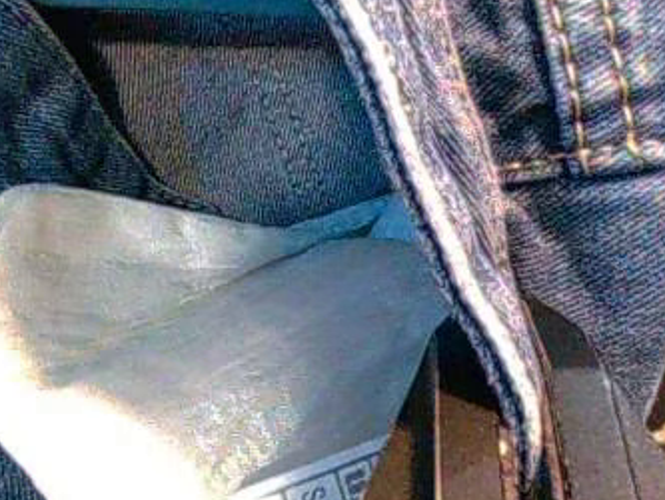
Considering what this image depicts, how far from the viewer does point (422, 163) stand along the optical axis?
7.9cm

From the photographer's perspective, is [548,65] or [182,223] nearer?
[548,65]

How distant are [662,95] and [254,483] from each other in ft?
0.25

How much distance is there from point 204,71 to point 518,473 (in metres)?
0.12

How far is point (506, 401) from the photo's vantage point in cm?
7.7

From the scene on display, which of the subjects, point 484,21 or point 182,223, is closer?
point 484,21

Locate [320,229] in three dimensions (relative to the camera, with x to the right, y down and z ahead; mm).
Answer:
(-2, -4, 162)

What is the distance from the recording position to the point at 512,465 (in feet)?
0.24

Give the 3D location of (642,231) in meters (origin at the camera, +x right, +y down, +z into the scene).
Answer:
(0.046, -0.003, 0.116)

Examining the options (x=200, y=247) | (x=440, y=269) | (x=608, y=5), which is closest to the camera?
(x=440, y=269)

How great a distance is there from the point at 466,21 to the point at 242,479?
6.8cm

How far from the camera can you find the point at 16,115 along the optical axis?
0.16 meters

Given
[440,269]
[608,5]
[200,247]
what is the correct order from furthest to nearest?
[200,247] → [608,5] → [440,269]

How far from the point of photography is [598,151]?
0.372ft

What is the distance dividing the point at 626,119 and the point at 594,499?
2.46 inches

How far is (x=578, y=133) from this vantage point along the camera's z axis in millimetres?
113

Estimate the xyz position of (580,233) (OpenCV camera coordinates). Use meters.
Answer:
(0.037, -0.003, 0.119)

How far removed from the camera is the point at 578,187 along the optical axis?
0.12 meters

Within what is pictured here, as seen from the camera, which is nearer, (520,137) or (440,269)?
(440,269)

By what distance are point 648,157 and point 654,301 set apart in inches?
0.82

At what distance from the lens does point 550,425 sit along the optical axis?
0.08 meters

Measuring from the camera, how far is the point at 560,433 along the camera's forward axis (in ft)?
0.25
